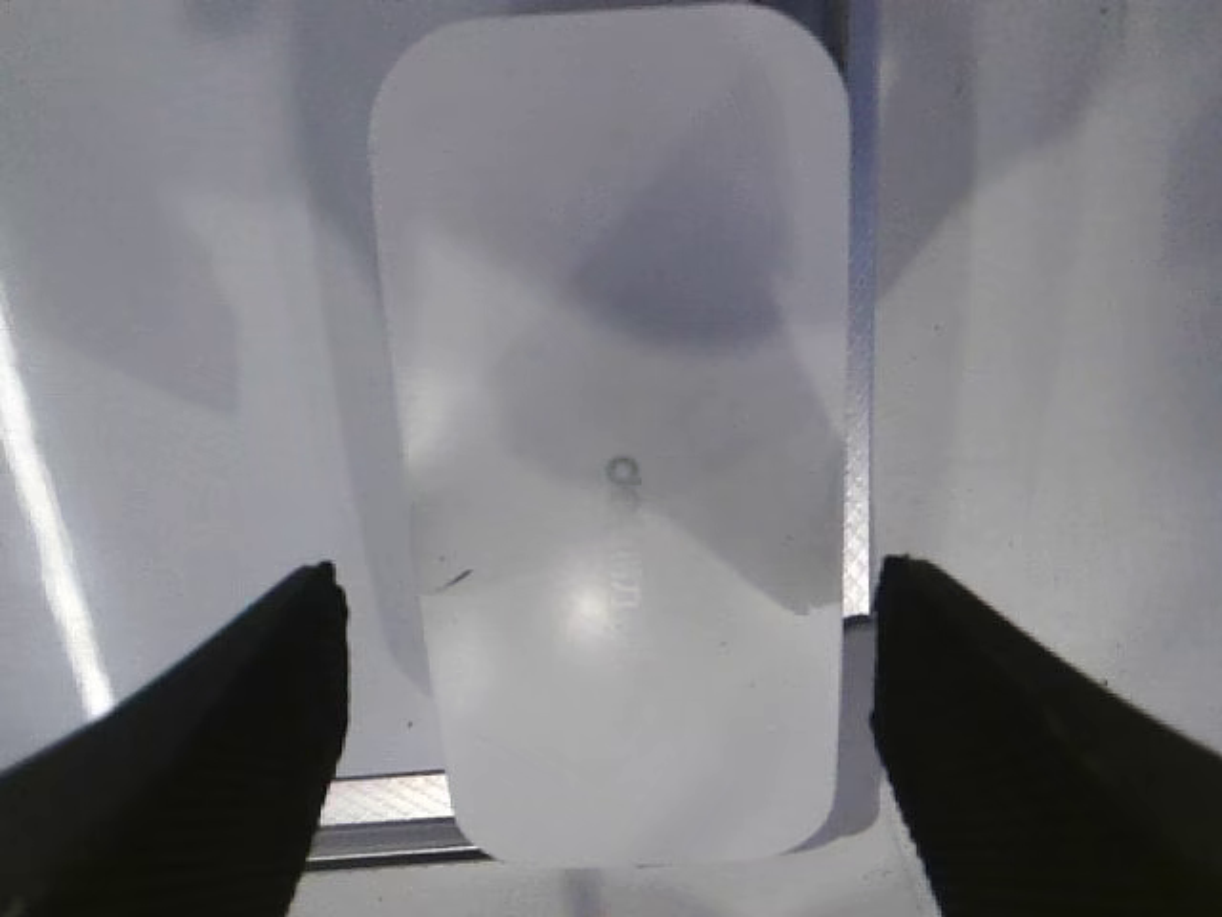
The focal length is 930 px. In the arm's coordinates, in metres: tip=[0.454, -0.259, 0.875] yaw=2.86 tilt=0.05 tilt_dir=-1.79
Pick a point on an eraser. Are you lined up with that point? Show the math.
Eraser: at (613, 421)
Where the gripper would land: (605, 569)
Error right in the picture ≈ 0.001 m
Error up in the picture ≈ 0.022 m
Picture right, in the arm's axes = (cos(yaw), sin(yaw)) = (cos(2.86), sin(2.86)) = (-0.961, 0.278)
Picture up, in the arm's axes = (-sin(yaw), cos(yaw)) = (-0.278, -0.961)
Move = error right × picture right + error up × picture up = 0.001 × (-0.961, 0.278) + 0.022 × (-0.278, -0.961) = (-0.007, -0.021) m
Goal = tip + move = (0.454, -0.259) + (-0.007, -0.021) = (0.447, -0.280) m
Length of the move = √((-0.007)² + (-0.021)²) = 0.022 m
Lined up (within 0.02 m)? 0.022 ≥ 0.02, so no
